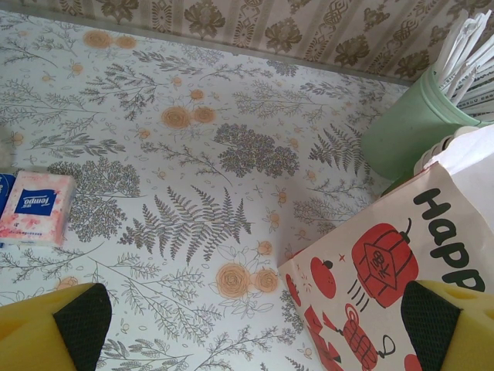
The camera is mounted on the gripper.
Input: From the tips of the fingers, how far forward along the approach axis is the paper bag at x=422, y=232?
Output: In the pointing direction, the distance still to close between the jaws and the paper bag at x=422, y=232 is 6.7 cm.
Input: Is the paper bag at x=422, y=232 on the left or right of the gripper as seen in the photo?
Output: To bring the tool in line with the paper bag at x=422, y=232, nudge it right.
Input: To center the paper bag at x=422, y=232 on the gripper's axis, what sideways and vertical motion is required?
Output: To center the paper bag at x=422, y=232 on the tool axis, the gripper moves 9.3 cm right and 2.3 cm down.
